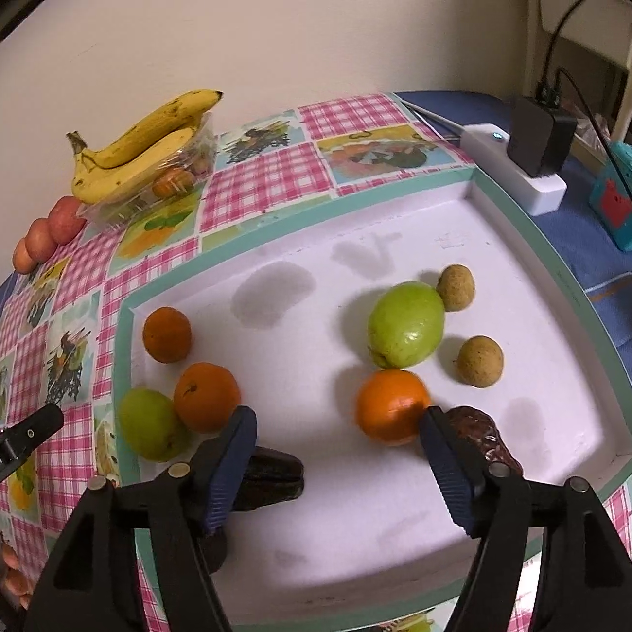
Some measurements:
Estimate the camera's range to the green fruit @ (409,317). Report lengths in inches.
5.4 in
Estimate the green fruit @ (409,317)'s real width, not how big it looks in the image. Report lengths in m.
0.037 m
